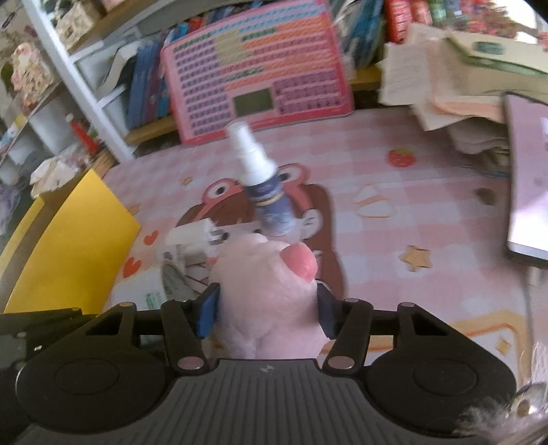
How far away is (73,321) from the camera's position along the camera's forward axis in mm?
138

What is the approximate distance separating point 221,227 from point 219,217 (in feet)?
0.052

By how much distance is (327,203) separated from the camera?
10.27 inches

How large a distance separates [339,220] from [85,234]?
0.291 m

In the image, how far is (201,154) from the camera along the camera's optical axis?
0.425 meters

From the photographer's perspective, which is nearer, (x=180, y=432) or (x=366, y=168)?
(x=180, y=432)

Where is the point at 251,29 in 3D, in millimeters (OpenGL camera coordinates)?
(-23, 326, -326)

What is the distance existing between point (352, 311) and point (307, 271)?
0.034 metres

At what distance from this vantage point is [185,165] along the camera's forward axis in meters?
0.418

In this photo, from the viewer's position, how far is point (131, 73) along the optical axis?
46.5cm

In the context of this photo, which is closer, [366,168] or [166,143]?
[366,168]

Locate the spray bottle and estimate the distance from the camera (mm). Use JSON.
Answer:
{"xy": [263, 184], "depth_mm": 206}

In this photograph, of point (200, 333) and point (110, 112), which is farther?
point (110, 112)

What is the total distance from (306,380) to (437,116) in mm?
254

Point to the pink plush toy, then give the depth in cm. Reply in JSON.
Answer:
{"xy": [270, 291], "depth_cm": 11.1}

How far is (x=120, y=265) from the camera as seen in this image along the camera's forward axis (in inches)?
12.02

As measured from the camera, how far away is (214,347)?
0.197 meters

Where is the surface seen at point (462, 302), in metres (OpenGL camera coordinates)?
(0.154, -0.058, -0.149)

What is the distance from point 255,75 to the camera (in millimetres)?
365
